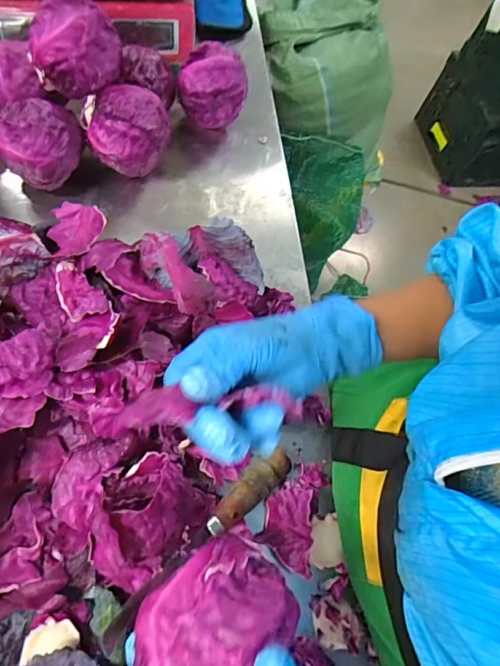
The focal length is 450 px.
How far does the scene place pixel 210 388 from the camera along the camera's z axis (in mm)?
263

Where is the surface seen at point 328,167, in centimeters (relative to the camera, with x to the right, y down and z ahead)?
(17.9, -38.9, 105.0)

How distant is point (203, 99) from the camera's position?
21.75 inches

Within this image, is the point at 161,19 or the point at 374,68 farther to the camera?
the point at 374,68

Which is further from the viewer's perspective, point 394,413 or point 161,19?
point 161,19

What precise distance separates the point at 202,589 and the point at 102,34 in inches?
19.93

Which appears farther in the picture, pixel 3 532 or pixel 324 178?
pixel 324 178

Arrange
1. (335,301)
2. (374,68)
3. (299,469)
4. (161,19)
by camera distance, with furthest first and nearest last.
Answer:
(374,68)
(161,19)
(299,469)
(335,301)

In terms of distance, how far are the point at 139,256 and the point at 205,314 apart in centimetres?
10.5

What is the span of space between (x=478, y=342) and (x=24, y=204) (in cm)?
50.1

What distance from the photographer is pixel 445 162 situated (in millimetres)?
1823

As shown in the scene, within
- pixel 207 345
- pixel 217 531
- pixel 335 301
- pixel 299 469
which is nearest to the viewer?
pixel 207 345

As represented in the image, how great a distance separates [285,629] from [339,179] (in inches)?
39.37

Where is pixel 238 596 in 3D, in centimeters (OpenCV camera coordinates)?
(-0.7, 13.7, 24.5)

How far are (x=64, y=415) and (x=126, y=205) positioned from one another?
0.28 m

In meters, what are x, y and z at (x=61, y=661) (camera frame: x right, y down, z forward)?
(-0.135, 0.232, 0.322)

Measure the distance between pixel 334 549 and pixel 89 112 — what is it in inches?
20.23

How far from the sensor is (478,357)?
9.60 inches

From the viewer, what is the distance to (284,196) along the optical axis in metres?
0.57

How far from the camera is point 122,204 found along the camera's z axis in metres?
0.53

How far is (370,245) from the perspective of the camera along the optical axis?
161.8cm

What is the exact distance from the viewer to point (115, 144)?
1.588 feet

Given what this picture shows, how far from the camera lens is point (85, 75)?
455 mm
